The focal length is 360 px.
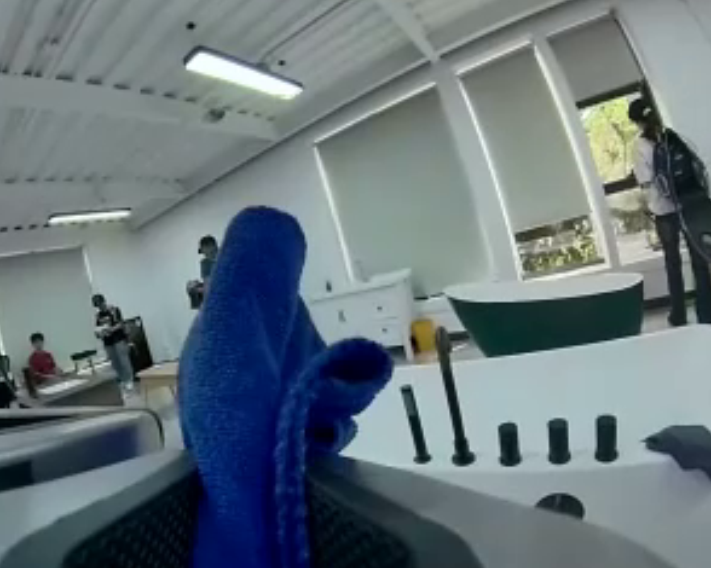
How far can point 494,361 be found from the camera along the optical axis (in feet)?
4.494

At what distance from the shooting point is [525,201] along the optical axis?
345.2cm

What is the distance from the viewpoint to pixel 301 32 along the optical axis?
8.019 ft

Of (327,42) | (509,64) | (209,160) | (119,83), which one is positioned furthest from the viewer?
(209,160)

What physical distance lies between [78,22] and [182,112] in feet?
4.162

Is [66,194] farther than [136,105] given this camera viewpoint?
Yes

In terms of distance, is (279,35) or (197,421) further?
(279,35)

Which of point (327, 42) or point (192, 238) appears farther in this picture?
point (192, 238)

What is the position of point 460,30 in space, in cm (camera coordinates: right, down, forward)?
(105.7, -223.4, 299.6)

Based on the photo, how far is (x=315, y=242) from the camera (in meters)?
4.220

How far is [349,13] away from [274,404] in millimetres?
3160

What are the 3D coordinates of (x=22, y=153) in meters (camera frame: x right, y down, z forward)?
(-2.945, -1.231, 2.325)

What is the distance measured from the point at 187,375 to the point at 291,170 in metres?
4.352

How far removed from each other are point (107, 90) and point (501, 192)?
138.72 inches

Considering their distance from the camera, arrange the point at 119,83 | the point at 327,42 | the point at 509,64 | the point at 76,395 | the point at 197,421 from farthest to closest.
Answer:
1. the point at 509,64
2. the point at 327,42
3. the point at 119,83
4. the point at 76,395
5. the point at 197,421

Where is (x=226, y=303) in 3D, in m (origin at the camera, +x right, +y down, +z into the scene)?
(-0.036, 0.006, 0.099)

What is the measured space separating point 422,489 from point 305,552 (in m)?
0.032

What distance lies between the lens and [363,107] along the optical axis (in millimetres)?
3751

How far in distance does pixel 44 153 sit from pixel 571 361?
13.417 feet

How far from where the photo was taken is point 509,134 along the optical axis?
3366mm

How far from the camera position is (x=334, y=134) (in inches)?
156.13

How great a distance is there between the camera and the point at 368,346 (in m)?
0.102

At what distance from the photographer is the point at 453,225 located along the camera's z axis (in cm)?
373.3
